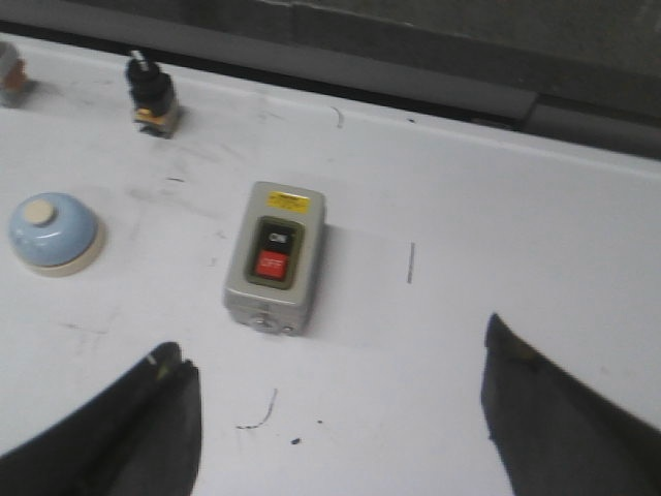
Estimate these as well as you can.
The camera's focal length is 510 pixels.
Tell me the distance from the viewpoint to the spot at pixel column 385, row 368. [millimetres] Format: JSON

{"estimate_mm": 366}

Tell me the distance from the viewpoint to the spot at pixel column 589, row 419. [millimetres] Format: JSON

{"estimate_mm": 77}

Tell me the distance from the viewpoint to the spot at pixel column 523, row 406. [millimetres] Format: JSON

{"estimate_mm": 93}

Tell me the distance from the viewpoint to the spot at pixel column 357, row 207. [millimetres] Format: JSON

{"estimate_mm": 435}

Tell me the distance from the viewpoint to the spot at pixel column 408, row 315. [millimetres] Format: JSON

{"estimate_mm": 389}

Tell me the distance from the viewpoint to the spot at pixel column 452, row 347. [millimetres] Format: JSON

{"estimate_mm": 379}

